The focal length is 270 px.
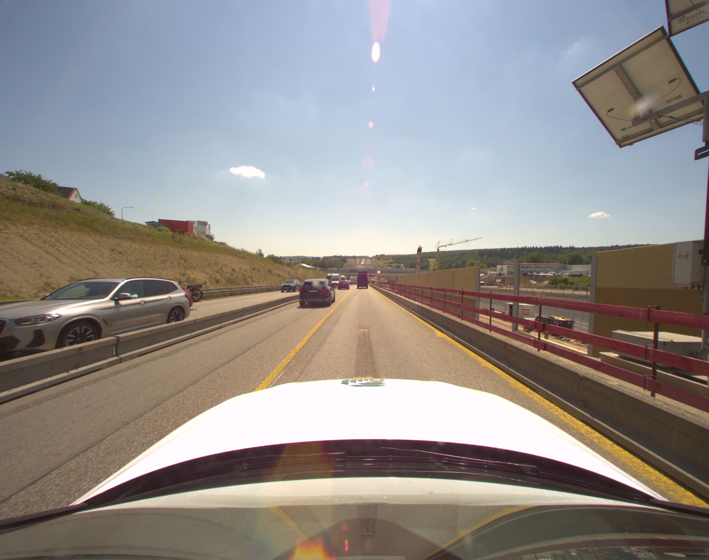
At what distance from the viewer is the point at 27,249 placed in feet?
55.0

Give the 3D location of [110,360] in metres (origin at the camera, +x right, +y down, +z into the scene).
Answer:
(-4.54, 1.48, 4.83)

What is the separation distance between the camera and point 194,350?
5.85m

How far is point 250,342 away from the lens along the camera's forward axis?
260 inches

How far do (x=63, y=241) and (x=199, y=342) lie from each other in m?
23.2

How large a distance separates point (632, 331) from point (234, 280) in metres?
40.1

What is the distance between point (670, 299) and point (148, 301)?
1440 cm

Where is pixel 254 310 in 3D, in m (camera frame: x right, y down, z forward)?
(-4.59, 1.39, 11.61)

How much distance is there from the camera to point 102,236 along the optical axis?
976 inches

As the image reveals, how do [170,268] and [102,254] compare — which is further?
[170,268]

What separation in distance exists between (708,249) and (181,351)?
872cm

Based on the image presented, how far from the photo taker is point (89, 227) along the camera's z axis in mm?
24706

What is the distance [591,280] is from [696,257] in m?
7.32

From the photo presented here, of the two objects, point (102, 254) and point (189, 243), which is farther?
point (189, 243)

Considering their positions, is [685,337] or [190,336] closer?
[685,337]

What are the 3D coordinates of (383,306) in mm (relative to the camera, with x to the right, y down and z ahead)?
(1403, 1607, 15456)

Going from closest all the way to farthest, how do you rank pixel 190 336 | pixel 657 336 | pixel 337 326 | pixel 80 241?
pixel 657 336 < pixel 190 336 < pixel 337 326 < pixel 80 241

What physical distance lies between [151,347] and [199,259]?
117ft

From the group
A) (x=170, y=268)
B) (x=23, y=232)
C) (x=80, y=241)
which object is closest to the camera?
(x=23, y=232)

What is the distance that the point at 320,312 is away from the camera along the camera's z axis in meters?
12.5

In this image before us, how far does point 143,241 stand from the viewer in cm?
3004

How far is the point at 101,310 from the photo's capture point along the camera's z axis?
599cm

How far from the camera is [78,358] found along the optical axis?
4.38 m
